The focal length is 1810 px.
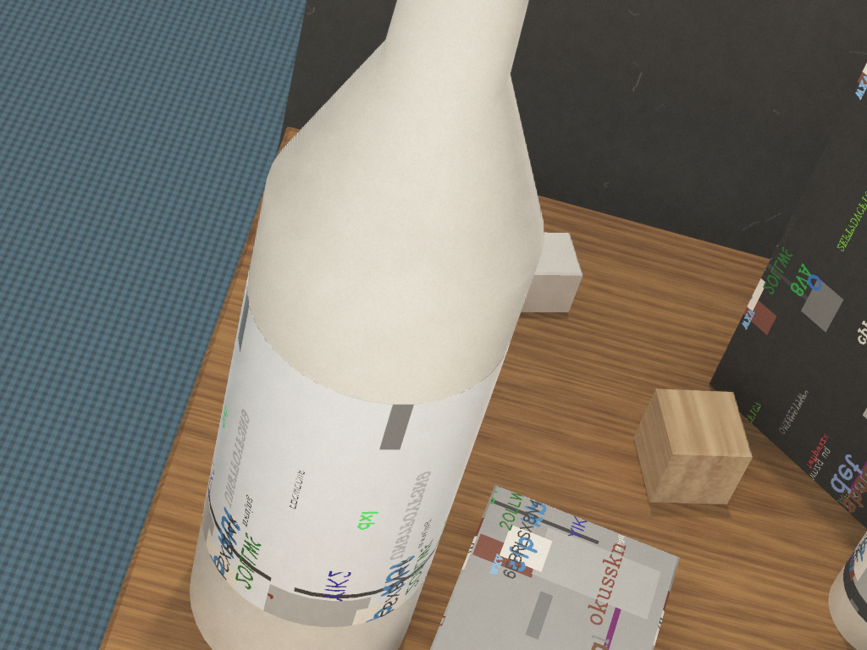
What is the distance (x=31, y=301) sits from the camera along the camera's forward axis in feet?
5.271

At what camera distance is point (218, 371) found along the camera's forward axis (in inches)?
26.60

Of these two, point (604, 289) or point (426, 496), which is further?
point (604, 289)

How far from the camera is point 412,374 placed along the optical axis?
18.71 inches

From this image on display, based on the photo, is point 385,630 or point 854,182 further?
point 854,182

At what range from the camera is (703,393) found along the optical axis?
2.218 feet

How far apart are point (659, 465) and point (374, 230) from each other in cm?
25.0

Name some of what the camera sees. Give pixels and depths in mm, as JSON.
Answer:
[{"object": "cube", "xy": [692, 446], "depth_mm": 657}]

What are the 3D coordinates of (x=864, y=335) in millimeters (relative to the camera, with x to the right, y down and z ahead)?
(155, 4, 650)

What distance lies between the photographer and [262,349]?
1.615 ft

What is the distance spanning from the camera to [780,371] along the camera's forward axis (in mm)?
690

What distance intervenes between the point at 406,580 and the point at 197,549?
0.075 metres

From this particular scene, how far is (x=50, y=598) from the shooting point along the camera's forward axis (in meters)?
1.408

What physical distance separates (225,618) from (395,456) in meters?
0.111

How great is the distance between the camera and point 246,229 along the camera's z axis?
5.650 ft

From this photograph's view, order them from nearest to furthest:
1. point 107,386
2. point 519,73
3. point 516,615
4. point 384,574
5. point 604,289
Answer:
point 384,574
point 516,615
point 604,289
point 519,73
point 107,386

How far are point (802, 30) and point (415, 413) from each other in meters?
0.377

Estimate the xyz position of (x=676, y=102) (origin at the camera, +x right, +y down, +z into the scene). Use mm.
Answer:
(112, -102, 829)
